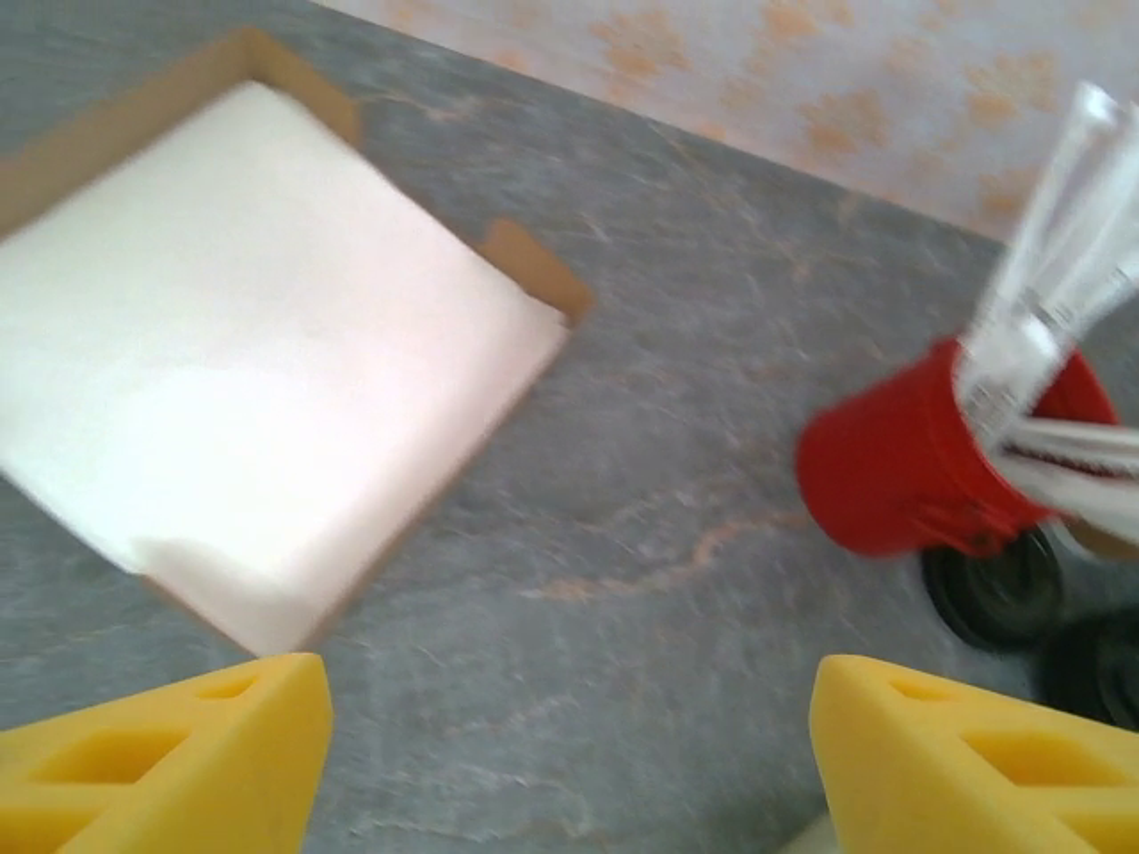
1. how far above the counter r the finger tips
The drop is 230 mm.
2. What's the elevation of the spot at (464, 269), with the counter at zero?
It's 27 mm up.
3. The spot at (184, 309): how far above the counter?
Its height is 30 mm.
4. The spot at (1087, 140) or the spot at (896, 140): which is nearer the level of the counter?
It's the spot at (896, 140).
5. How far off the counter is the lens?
The camera is at 325 mm.
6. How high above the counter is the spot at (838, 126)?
Its height is 36 mm.
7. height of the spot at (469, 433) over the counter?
It's 27 mm up.
